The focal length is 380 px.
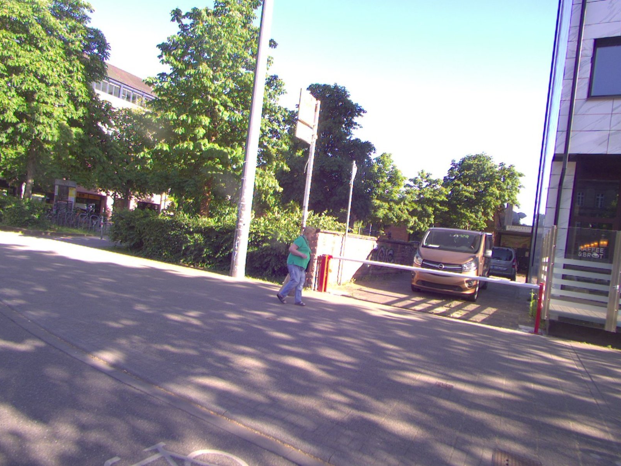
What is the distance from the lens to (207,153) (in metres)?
12.2

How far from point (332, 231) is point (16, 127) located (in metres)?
19.1

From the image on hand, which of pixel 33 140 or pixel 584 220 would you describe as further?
pixel 33 140

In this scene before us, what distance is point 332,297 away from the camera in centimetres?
938

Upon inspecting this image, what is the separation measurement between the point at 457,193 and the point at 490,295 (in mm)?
23916

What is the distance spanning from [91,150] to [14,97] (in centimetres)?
358

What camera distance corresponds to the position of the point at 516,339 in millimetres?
6858

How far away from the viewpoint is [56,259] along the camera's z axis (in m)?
10.9

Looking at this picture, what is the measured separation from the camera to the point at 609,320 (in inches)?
274

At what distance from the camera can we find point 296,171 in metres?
22.8

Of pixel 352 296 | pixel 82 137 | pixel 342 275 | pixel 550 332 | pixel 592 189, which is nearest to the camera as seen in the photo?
pixel 550 332

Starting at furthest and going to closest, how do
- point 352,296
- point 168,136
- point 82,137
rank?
1. point 82,137
2. point 168,136
3. point 352,296

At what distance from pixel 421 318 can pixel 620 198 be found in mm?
7703

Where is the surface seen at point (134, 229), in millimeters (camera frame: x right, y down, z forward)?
(-6443, -106, 14294)

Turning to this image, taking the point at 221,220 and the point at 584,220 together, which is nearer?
the point at 584,220

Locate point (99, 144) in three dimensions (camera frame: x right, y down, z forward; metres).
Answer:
(-11.69, -4.72, 21.78)

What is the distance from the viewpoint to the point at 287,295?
811cm

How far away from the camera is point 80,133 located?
2001 cm

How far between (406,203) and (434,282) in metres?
24.1

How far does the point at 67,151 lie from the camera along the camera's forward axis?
19.4m

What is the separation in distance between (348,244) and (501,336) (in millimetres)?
5334

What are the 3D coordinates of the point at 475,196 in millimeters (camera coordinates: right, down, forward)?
(14687, -3122, 33657)

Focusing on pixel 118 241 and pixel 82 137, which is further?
pixel 82 137
